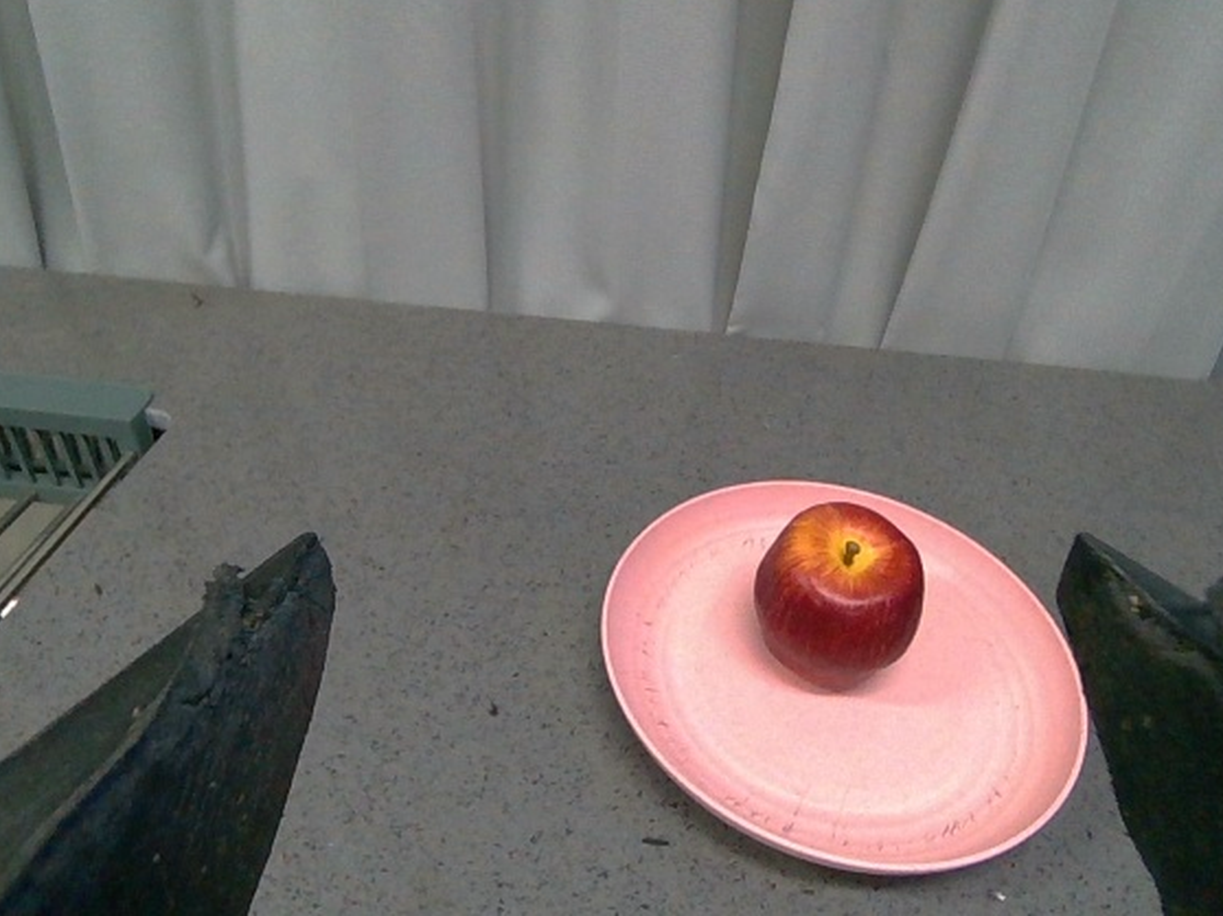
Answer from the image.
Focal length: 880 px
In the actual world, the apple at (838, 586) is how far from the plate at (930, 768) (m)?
roughly 0.093 meters
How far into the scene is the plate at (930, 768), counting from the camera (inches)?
It's about 15.5 inches away.
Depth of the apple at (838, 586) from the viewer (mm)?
Somewhere near 392 millimeters.
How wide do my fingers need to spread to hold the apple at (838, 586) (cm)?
Around 7.5 centimeters across.
